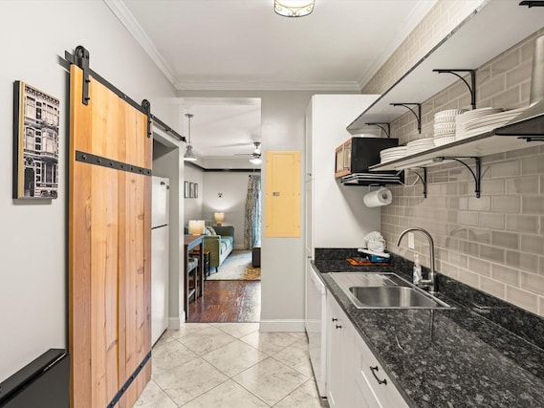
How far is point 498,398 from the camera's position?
2.76 ft

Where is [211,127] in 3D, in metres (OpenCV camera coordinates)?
(-1.09, -1.37, 5.43)

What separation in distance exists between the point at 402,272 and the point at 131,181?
204 cm

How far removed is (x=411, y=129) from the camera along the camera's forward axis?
222cm

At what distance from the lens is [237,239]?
31.3 feet

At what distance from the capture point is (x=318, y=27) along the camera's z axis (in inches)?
88.1

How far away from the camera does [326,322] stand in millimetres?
2043

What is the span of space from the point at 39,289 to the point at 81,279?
0.23m

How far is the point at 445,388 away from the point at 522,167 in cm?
91

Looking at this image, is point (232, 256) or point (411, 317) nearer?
point (411, 317)

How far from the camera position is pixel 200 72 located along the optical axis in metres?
3.02

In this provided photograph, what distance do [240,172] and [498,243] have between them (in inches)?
334

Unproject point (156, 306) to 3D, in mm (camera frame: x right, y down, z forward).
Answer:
(-1122, 990, 2910)

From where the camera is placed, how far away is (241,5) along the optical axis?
77.6 inches

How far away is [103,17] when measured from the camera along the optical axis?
5.85ft

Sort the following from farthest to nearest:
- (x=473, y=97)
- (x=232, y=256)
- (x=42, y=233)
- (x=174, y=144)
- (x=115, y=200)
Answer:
1. (x=232, y=256)
2. (x=174, y=144)
3. (x=115, y=200)
4. (x=473, y=97)
5. (x=42, y=233)

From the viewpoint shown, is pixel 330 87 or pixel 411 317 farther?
pixel 330 87

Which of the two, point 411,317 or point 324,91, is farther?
point 324,91

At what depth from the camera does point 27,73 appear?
1186mm

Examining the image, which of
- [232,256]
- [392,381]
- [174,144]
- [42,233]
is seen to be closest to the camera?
[392,381]

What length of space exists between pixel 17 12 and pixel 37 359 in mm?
1390

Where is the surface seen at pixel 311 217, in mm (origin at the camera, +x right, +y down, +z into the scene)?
(356, 122, 2796)

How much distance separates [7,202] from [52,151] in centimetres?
31
